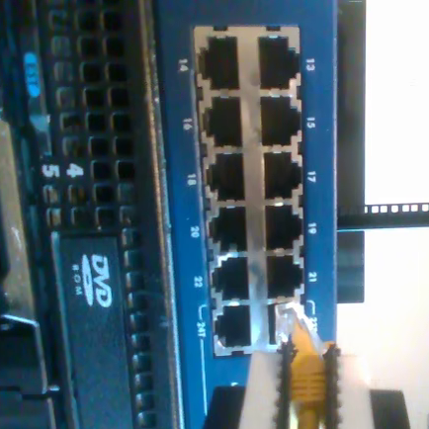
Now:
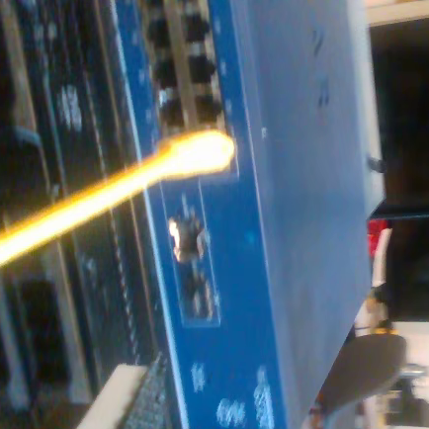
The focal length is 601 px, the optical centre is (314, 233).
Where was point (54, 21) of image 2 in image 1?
[81, 164]
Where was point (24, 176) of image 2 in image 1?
[3, 373]
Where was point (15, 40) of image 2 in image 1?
[10, 186]
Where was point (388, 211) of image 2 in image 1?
hidden
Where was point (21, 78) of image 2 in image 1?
[16, 242]
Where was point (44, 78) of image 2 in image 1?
[55, 241]
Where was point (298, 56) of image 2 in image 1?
hidden
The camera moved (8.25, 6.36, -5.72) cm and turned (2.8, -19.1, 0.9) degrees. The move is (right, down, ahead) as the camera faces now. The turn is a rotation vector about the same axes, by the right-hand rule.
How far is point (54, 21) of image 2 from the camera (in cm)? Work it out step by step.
Match in image 1: (81, 164)
Lens distortion: small
With the camera's turn undone = (81, 164) rotated by (-2.8, 19.1, -0.9) degrees = (292, 199)
Shift in x = 292 - 54 = 238 px
Pixels from centre = 292 - 314 = -22 px
Depth = (focal length * move right - pixels from centre * move ahead) / shift = (601 * 8.25 - (-22) * (-5.72)) / 238 = (4958.25 - 125.84) / 238 = 4832.41 / 238 = 20.3 cm
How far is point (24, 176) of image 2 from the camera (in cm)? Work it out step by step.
Match in image 1: (3, 373)
Lens distortion: small
With the camera's turn undone = (3, 373) rotated by (-2.8, 19.1, -0.9) degrees = (227, 391)
Shift in y = 391 - 176 = 215 px
Pixels from centre = 391 - 233 = 158 px
Depth = (focal length * move down - pixels from centre * move ahead) / shift = (601 * 6.36 - 158 * (-5.72)) / 215 = (3822.36 - (-903.76)) / 215 = 4726.12 / 215 = 22.0 cm
